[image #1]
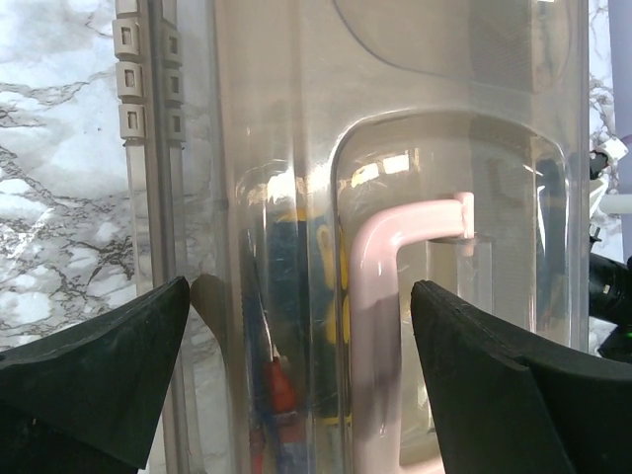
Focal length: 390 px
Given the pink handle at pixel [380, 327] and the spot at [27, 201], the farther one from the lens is the spot at [27, 201].
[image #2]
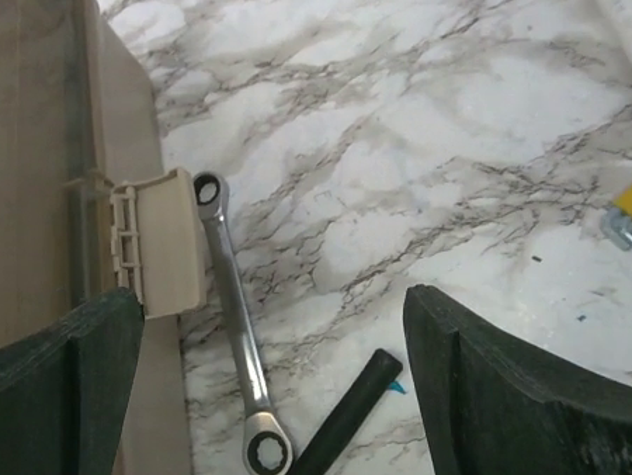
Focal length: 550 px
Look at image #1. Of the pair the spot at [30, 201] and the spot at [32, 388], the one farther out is the spot at [30, 201].
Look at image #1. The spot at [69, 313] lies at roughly 27.0 centimetres from the camera.
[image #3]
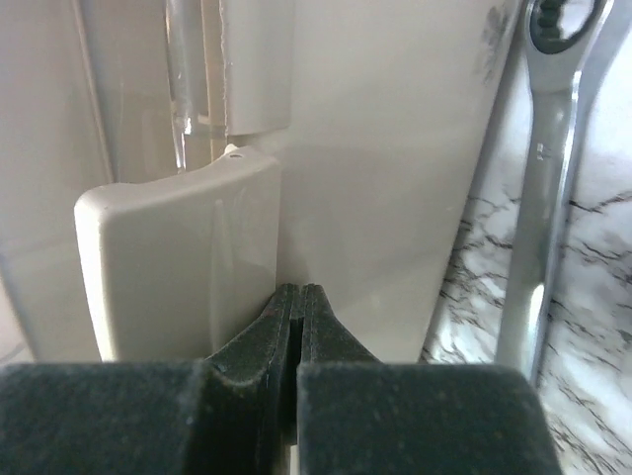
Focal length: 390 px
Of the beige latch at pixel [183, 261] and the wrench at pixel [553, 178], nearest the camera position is the beige latch.
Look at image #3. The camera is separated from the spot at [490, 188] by 16.9 centimetres.
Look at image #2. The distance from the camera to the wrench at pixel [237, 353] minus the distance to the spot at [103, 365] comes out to 27.7 centimetres.
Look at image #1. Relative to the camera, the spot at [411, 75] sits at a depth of 14.6 centimetres.
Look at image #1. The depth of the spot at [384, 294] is 13.1 centimetres.
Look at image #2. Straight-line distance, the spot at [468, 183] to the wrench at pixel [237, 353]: 20.1 centimetres.
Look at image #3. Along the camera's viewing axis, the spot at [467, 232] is 18.7 centimetres out.
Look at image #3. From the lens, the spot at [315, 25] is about 11.2 centimetres away.
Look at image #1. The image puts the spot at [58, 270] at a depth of 26.6 centimetres.
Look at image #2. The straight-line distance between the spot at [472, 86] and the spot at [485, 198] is 8.7 centimetres.
